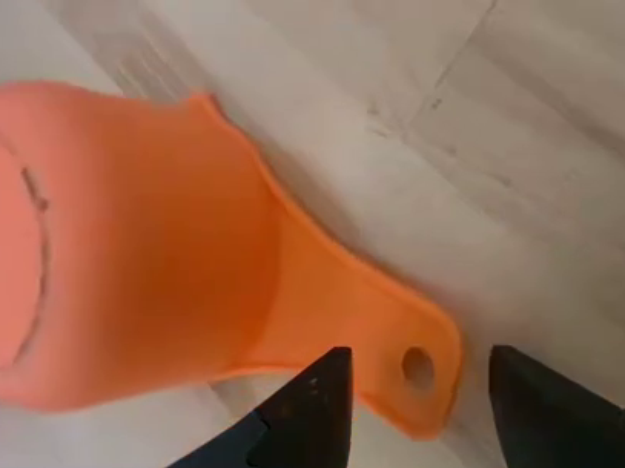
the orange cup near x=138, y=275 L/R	left
